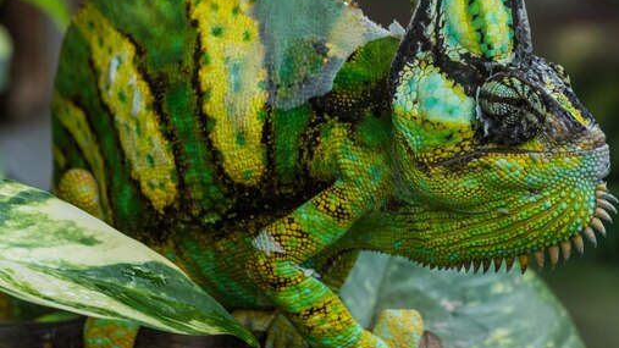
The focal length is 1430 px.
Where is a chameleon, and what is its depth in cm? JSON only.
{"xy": [321, 130], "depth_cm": 34.8}
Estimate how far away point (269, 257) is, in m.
0.34
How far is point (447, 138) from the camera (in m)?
0.33
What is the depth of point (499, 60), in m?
0.33
